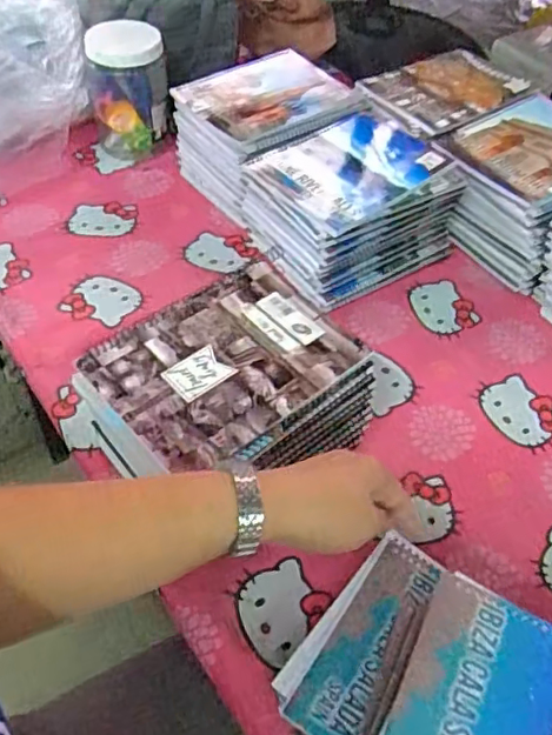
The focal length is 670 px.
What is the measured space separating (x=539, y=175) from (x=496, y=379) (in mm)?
241

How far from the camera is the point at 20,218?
83.4cm

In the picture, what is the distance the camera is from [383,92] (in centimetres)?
84.4

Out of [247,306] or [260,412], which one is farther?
[247,306]

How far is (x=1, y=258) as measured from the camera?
30.32 inches

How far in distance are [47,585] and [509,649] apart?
280 mm

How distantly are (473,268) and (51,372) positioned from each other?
0.49 m

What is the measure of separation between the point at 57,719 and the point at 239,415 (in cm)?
27.3

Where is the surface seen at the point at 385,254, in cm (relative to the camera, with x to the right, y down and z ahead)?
(12.5, -13.0, 76.3)

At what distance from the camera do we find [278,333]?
568mm

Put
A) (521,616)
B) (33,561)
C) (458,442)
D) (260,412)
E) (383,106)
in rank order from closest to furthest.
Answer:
1. (33,561)
2. (521,616)
3. (260,412)
4. (458,442)
5. (383,106)

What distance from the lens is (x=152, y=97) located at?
2.820ft

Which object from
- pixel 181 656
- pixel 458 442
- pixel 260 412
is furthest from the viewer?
pixel 458 442

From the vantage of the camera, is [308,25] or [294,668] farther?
[308,25]

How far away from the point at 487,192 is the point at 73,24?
0.57m

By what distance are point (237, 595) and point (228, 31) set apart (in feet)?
2.56

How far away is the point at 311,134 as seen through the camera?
0.79 metres

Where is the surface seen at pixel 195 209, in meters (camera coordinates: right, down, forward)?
(-0.103, -0.204, 0.856)

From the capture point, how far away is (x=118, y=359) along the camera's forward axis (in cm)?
53.9

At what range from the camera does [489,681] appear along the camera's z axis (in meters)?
0.41

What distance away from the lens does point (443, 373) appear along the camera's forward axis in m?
0.71

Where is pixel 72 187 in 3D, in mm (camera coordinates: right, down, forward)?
(-265, -234, 862)
